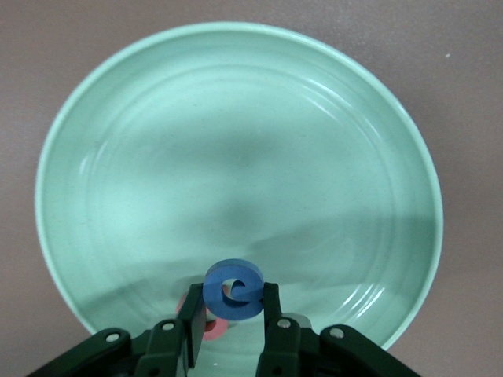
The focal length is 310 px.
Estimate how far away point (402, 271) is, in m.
0.156
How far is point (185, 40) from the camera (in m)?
0.130
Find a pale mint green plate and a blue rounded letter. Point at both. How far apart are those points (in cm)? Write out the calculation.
Pale mint green plate: at (236, 141), depth ≈ 15.8 cm
Blue rounded letter: at (233, 290), depth ≈ 14.8 cm
Difference across the image ≈ 7.4 cm
Depth difference = 15.8 − 14.8 = 1.0 cm
Straight-line distance = √(difference across the image² + depth difference²) = √(7.4² + 1.0²) = 7.5 cm
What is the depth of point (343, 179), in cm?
15.8
